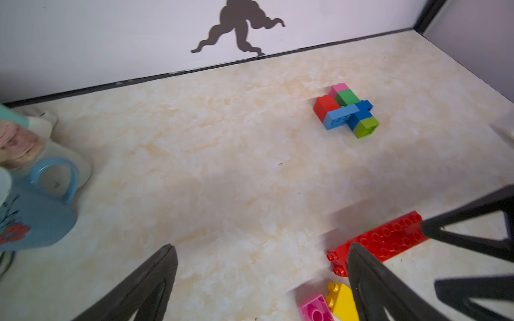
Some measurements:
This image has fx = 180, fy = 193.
The yellow brick at column 340, row 298 sideways from the fingers: how far?
1) 9.5cm to the left 2) 9.5cm to the right
2) 9.5cm to the right

The long red lego brick at column 393, row 237 sideways from the fingers: how far?
1) 16.4cm to the left 2) 16.4cm to the right
2) 16.4cm to the right

The pink brick at column 340, row 87 sideways from the fingers: how far?
1) 17.4cm to the left 2) 17.4cm to the right
2) 17.4cm to the right

how far forward must the claw go to be level with the pink brick at column 340, row 87
1) 34.2cm 2) 266.4cm 3) 134.4cm 4) 67.8cm
1) 34.2cm

